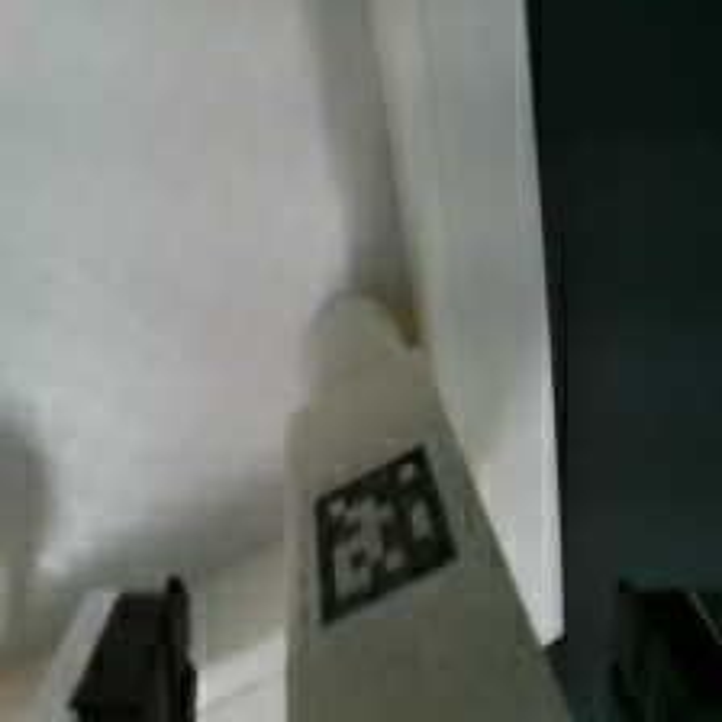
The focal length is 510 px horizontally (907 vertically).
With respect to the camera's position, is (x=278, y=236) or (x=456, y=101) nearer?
(x=456, y=101)

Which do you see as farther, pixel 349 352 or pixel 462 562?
pixel 349 352

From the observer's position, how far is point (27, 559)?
5.36 inches

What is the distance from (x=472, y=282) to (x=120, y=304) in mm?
85

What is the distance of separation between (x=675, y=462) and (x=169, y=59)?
162 millimetres

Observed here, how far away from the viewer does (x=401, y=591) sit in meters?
0.074

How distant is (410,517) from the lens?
82 millimetres

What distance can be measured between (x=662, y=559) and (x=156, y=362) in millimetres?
163

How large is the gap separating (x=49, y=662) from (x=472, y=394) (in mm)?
121

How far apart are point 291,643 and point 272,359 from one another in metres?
0.065

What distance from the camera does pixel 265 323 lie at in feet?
0.435

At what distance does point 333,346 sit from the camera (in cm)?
12.7

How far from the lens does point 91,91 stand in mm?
116

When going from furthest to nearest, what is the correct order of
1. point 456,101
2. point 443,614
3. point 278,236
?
1. point 278,236
2. point 456,101
3. point 443,614

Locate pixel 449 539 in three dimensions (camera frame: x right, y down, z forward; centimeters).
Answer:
(1.3, 1.6, 7.8)

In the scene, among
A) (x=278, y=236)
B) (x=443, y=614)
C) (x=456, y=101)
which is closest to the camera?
(x=443, y=614)

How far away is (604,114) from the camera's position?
0.450ft

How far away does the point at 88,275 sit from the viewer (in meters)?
0.124

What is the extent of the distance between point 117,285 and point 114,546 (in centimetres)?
4.2

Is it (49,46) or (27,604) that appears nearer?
(49,46)

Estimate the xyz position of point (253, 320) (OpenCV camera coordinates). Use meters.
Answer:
(-0.029, -0.005, 0.132)

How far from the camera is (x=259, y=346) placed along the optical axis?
0.134m

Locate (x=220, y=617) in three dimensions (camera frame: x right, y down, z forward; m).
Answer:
(-0.038, 0.038, 0.133)
